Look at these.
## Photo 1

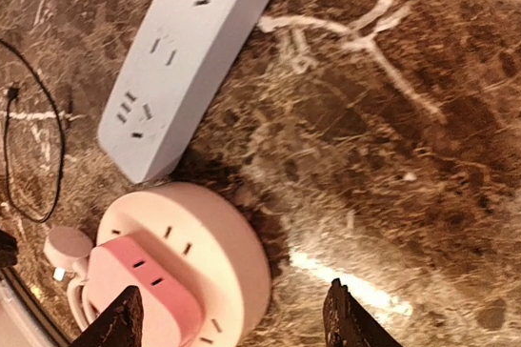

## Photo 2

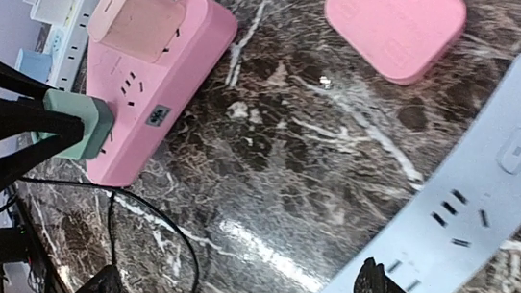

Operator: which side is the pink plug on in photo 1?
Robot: Left
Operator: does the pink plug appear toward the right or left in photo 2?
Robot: Right
